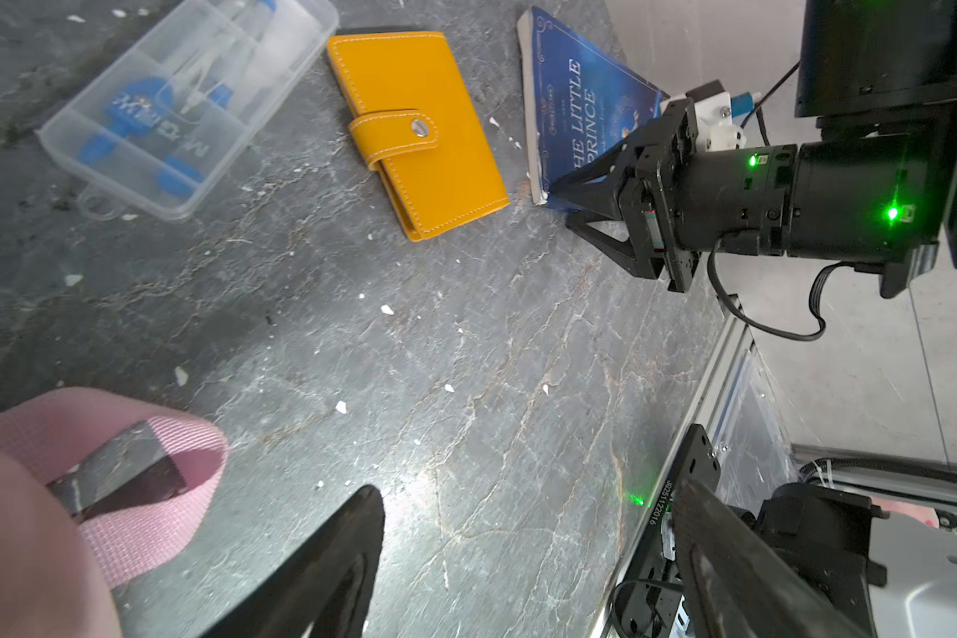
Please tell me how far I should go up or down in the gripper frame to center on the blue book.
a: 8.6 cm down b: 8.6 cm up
b
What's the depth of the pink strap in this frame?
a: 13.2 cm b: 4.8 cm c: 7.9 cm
a
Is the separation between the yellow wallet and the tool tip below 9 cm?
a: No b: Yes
a
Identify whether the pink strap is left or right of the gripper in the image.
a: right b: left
b
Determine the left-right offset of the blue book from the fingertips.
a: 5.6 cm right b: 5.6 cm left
a
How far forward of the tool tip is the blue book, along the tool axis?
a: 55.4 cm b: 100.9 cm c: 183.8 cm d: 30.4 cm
d
